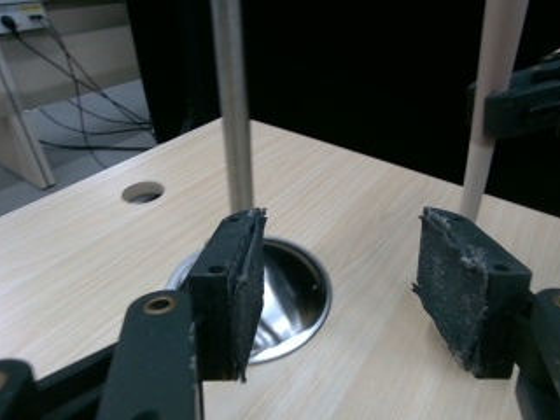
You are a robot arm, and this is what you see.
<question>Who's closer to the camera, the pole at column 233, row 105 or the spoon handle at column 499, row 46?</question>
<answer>The spoon handle</answer>
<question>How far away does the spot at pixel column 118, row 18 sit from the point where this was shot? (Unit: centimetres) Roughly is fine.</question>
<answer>Roughly 163 centimetres</answer>
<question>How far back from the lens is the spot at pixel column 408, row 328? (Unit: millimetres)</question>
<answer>Roughly 312 millimetres</answer>
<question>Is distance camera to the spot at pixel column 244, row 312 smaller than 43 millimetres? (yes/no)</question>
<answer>No</answer>
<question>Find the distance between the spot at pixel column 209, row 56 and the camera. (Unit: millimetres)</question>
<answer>Roughly 1423 millimetres</answer>
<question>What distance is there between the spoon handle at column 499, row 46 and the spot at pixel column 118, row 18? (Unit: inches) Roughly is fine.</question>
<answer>Roughly 70 inches</answer>
